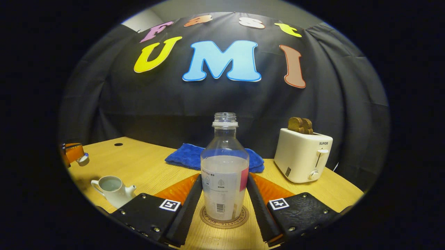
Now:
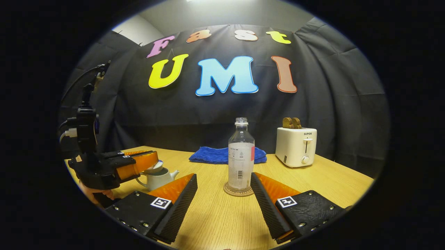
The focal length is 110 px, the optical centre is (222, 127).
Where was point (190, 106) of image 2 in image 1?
[175, 93]
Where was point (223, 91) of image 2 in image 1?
[216, 76]
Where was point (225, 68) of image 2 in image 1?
[222, 51]
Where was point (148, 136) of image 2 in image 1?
[128, 127]
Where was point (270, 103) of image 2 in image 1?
[274, 97]
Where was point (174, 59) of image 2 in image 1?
[165, 42]
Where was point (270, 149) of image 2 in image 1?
[268, 153]
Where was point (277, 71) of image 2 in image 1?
[285, 61]
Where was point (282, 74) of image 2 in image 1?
[291, 66]
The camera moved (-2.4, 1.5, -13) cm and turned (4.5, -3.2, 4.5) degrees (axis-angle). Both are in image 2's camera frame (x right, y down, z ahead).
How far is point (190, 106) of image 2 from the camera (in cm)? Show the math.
Same point in image 1: (175, 93)
Lens distortion: too large to triangulate
Depth ≈ 63.9 cm
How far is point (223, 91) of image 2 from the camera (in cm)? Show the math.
Same point in image 1: (216, 76)
Lens distortion: too large to triangulate
Depth ≈ 60.9 cm
